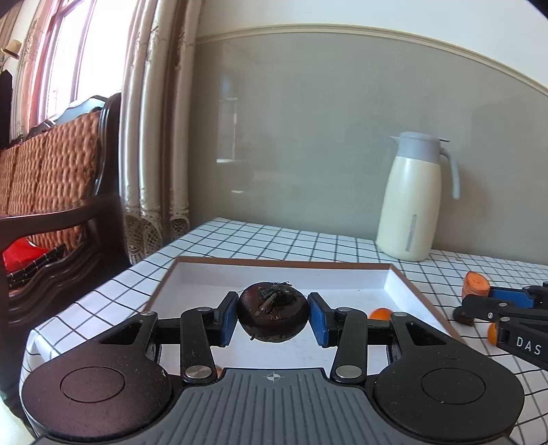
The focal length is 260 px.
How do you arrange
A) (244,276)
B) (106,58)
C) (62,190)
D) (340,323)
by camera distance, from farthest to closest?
(106,58)
(62,190)
(244,276)
(340,323)

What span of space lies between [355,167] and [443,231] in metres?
0.296

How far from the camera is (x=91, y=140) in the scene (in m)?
0.612

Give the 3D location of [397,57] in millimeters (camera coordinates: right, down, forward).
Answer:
(315, -456, 478)

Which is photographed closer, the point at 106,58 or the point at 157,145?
the point at 157,145

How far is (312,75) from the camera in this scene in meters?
0.556

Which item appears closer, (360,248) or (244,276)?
(244,276)

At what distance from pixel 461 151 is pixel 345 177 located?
0.332 meters

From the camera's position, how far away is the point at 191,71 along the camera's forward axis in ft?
1.858

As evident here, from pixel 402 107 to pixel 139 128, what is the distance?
0.666 m

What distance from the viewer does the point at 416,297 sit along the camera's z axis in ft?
0.975

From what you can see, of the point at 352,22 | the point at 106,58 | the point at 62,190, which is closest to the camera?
the point at 352,22

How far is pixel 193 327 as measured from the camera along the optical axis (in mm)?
85

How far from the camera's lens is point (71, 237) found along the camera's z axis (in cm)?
63.0

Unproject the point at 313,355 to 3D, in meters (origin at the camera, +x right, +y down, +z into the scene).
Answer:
(0.042, 0.127, 0.251)

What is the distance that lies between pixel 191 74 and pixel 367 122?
48.2 centimetres

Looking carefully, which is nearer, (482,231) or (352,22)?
(352,22)

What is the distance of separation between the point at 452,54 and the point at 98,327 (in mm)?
931

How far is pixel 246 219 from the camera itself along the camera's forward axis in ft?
2.342

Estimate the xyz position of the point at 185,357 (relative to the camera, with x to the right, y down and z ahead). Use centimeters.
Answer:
(-2.6, 3.6, 6.7)

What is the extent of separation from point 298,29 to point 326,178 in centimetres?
43.0

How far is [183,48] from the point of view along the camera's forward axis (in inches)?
20.38

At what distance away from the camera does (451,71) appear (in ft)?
1.448
